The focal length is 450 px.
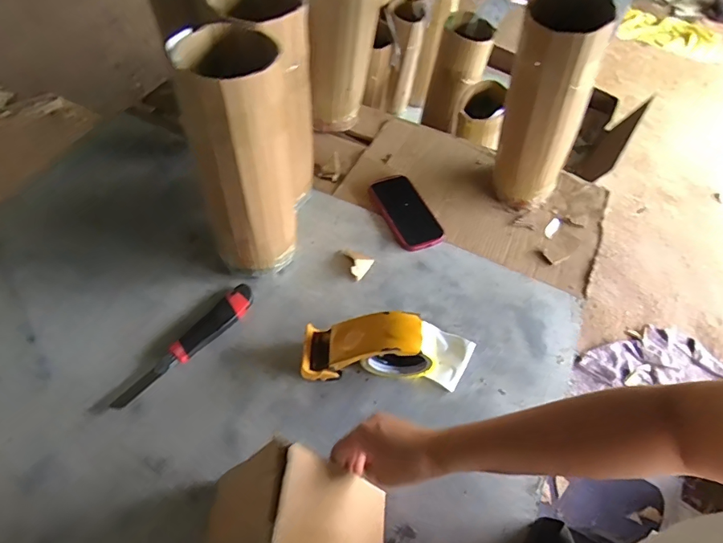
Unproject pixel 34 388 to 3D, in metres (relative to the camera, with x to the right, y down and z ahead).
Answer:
(-0.422, 0.151, 0.579)

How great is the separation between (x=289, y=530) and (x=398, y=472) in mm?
102

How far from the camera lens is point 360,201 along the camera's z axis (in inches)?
30.37

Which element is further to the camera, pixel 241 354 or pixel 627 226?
pixel 627 226

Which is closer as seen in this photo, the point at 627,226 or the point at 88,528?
the point at 88,528

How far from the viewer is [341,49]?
2.378ft

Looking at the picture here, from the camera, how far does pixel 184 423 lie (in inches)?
21.82

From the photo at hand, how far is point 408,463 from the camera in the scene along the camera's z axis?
392 mm

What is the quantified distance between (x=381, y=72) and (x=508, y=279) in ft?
2.365

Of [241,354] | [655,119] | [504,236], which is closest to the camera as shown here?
[241,354]

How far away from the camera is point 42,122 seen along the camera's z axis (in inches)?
72.24

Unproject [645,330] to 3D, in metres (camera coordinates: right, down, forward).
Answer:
(0.968, 0.202, 1.505)

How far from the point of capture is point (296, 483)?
37.4 cm

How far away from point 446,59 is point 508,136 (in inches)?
19.03

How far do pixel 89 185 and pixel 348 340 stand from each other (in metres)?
0.573

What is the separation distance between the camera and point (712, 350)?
1433mm

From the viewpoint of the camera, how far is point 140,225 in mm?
757

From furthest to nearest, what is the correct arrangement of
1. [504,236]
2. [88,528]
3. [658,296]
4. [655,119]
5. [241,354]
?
[655,119], [658,296], [504,236], [241,354], [88,528]

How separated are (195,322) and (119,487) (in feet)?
0.705

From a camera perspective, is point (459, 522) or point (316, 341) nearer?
point (459, 522)

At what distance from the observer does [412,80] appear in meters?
1.334

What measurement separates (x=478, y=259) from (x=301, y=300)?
0.948 feet

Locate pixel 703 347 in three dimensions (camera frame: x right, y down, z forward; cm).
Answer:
(111.5, 24.8, 143.6)
